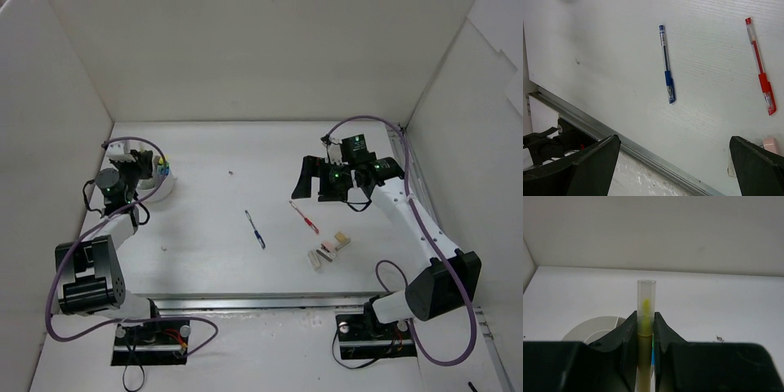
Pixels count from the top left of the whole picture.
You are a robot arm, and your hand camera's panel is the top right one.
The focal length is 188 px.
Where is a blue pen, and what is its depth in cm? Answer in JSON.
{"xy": [667, 64], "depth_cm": 36.1}
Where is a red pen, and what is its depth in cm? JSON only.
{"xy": [760, 66], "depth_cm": 28.0}
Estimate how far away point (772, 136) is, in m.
0.30
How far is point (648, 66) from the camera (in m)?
0.39
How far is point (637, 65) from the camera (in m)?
0.40
